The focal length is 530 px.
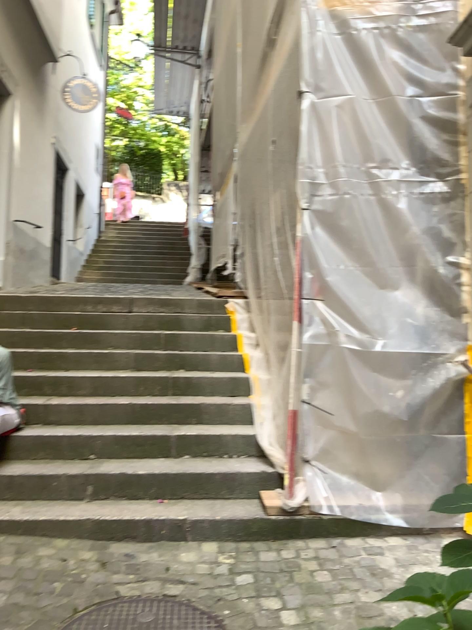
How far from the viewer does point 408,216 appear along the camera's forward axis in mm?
3010

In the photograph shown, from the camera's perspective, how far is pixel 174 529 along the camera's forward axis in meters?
2.80

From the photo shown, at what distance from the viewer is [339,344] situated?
2.98 metres

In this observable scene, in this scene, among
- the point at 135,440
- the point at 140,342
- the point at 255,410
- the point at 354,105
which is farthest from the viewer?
the point at 140,342

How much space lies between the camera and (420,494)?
2.88 m

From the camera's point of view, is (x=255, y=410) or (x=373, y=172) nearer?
(x=373, y=172)

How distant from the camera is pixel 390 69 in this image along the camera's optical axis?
3.05 m

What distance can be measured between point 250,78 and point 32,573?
4149 mm

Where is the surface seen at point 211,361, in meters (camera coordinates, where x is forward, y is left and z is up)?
(4.49, 0.22, -0.41)

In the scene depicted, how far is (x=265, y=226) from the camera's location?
4074mm

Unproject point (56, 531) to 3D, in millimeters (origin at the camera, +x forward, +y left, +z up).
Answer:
(2748, 941, -1138)

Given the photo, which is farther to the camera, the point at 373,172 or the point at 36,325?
the point at 36,325

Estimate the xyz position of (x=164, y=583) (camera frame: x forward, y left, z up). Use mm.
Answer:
(2363, 324, -1210)

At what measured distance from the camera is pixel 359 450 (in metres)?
2.95

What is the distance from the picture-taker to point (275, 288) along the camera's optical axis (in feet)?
12.5

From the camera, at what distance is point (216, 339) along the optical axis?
488 cm

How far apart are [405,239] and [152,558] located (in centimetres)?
217

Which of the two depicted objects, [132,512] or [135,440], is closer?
[132,512]

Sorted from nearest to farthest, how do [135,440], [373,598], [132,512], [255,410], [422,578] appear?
[422,578], [373,598], [132,512], [135,440], [255,410]

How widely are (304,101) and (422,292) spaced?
133 centimetres

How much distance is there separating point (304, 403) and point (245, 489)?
2.01 feet

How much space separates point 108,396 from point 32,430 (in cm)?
62

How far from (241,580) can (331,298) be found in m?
1.54
